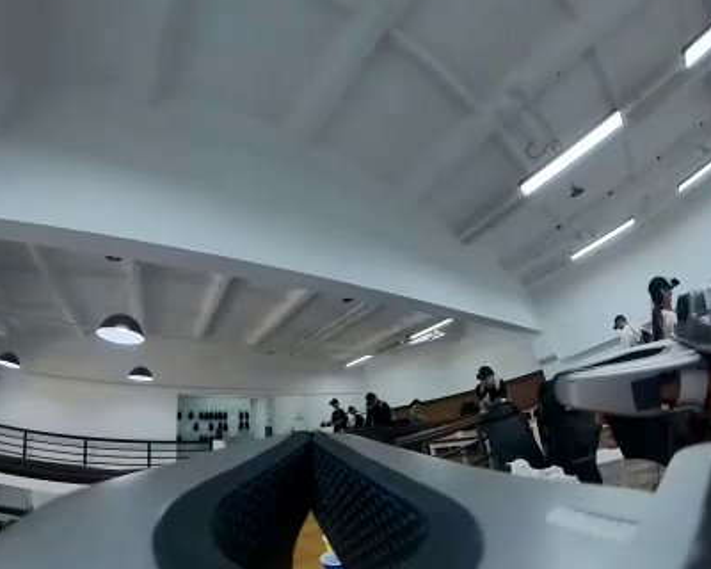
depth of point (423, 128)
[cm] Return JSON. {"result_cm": 267.2}
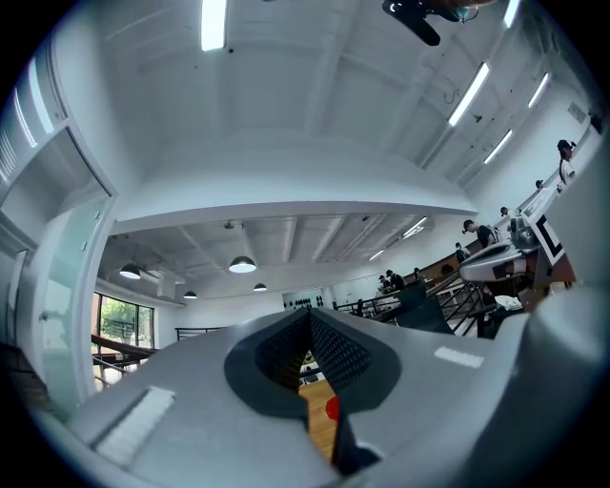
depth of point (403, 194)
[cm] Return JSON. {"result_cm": 187.7}
